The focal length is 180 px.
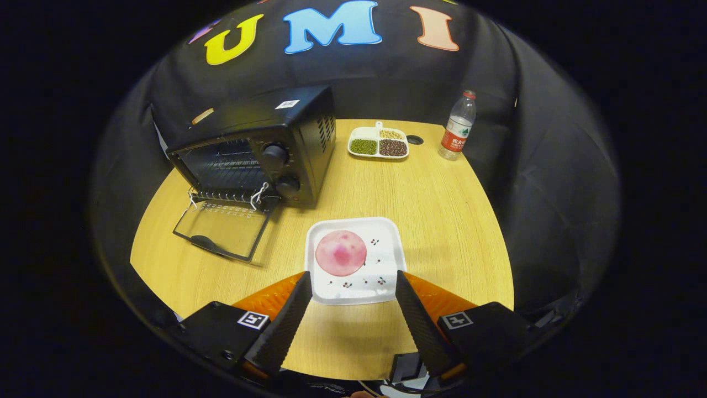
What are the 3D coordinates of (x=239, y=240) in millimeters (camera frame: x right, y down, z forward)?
(-220, 82, 267)

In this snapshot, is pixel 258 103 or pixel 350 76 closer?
pixel 258 103

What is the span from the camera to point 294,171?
25.0 centimetres

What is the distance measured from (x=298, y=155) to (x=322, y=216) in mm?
136

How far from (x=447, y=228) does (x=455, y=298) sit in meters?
0.228

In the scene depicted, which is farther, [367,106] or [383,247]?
[367,106]

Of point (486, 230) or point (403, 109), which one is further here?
point (403, 109)

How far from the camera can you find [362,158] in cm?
42.9

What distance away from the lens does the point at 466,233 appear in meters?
0.278

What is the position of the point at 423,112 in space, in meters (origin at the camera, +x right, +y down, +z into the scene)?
(0.256, -0.402, 0.578)

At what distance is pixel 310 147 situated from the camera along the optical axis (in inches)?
10.14

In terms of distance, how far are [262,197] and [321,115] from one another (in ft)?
0.655

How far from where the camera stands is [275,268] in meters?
0.237

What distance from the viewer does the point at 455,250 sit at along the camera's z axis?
0.256 meters

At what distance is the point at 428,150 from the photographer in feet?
1.509

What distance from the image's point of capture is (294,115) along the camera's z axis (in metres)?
0.195

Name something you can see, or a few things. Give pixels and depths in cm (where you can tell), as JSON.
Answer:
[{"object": "round pink bun", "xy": [341, 252], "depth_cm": 25.9}, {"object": "clear water bottle", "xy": [458, 127]}, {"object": "round wooden table", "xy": [442, 232], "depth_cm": 28.3}, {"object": "black toaster oven", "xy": [270, 149], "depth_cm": 20.6}, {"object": "white divided dish", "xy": [379, 142], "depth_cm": 44.4}, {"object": "square white plate", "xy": [381, 260], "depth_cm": 25.1}]

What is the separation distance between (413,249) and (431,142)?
1.302 ft
